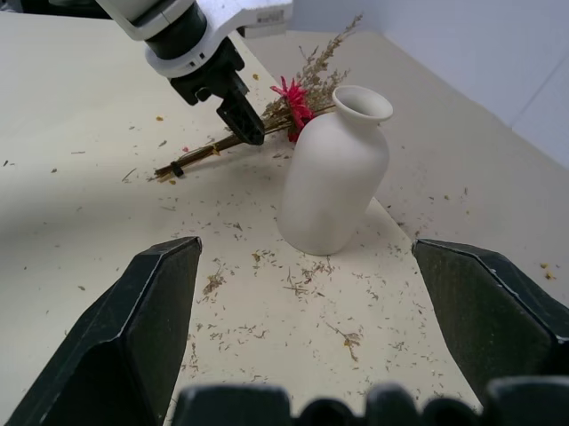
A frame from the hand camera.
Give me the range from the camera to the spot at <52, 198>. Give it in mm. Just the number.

301

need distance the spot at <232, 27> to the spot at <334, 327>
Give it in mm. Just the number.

241

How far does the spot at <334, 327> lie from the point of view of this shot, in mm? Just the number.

275

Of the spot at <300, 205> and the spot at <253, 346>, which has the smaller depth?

spot at <253, 346>

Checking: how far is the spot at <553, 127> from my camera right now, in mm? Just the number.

569

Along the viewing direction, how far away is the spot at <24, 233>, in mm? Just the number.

272

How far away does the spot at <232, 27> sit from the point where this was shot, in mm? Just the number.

258

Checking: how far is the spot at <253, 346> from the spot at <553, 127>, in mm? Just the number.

607

